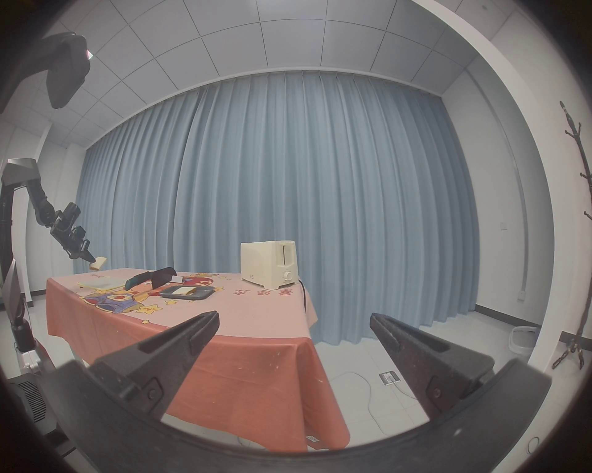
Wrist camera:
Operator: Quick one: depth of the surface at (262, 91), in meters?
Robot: Approximately 1.377 m.
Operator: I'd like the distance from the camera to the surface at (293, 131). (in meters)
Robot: Approximately 1.335 m.
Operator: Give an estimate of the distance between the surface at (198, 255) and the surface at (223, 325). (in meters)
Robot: Approximately 1.249 m.
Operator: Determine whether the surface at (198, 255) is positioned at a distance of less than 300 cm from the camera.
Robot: Yep.
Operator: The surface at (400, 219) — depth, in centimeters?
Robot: Approximately 124.7 cm.
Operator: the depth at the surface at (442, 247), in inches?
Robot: Approximately 48.3 in.
